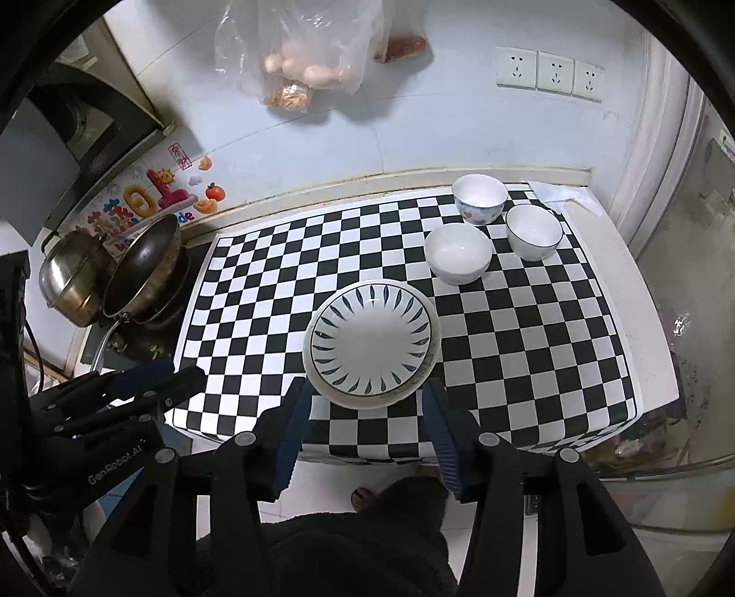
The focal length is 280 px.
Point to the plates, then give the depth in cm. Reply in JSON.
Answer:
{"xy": [371, 341], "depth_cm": 41.3}

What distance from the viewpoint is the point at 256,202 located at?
651 mm

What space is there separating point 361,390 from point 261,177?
0.538m

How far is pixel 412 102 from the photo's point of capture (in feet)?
1.387

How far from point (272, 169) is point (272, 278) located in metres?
0.264

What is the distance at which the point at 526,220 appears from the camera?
1.404 ft

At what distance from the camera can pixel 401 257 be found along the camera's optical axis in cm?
50.3

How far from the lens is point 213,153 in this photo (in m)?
0.508

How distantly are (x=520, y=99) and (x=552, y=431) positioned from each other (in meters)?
0.587

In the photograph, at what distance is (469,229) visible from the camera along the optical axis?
434 mm

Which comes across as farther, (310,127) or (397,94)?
(310,127)

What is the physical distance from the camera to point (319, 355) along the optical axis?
400mm

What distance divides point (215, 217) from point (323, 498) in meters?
1.113

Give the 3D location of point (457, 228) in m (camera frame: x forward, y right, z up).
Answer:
(0.442, 0.155, 0.141)

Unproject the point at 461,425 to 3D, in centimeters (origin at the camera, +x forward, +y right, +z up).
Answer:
(8.5, 3.2, -3.8)

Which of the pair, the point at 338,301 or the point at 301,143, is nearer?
the point at 338,301

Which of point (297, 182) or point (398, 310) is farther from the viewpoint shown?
point (297, 182)

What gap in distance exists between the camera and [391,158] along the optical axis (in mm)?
545
